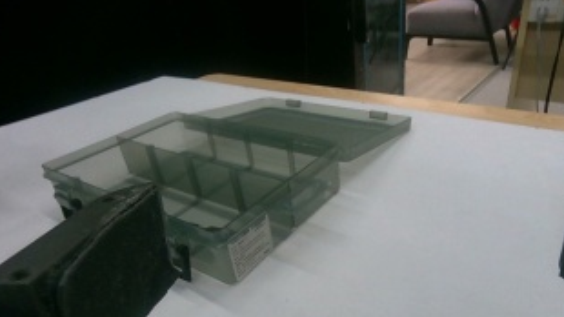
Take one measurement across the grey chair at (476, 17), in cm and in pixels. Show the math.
Physical size ≈ 69.4 cm
Edges: (418, 5), (509, 24)
Size in pixels = √((509 - 418)² + (24 - 5)²) = 93 px
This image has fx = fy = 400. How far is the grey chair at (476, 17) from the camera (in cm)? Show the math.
Distance from the camera = focal length × physical size / size in pixels = 400 × 69.4 / 93 = 298.5 cm
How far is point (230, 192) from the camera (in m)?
0.297
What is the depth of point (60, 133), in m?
0.480
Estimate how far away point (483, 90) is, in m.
2.555
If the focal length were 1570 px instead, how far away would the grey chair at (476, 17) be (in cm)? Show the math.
Distance from the camera = focal length × physical size / size in pixels = 1570 × 69.4 / 93 = 1171.6 cm
